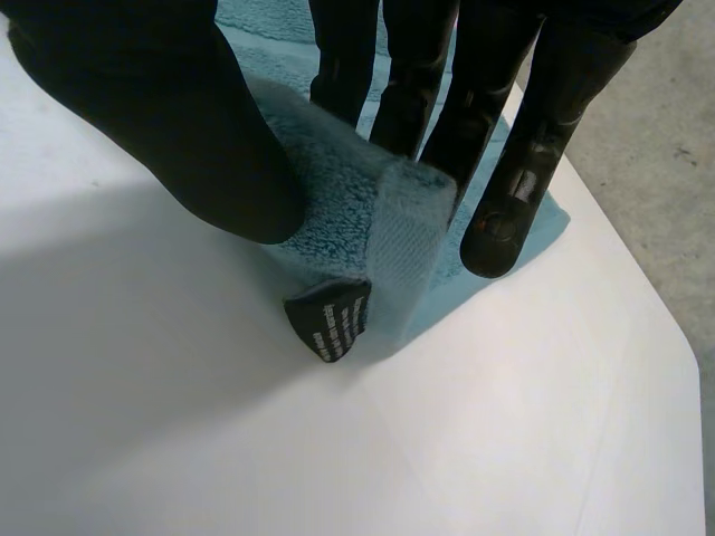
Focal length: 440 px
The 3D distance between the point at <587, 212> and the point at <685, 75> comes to 18.2 centimetres.
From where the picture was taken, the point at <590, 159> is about 57.8 centimetres away.
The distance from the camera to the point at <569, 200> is 52.8 centimetres.
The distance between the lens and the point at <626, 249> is 56.8 centimetres.
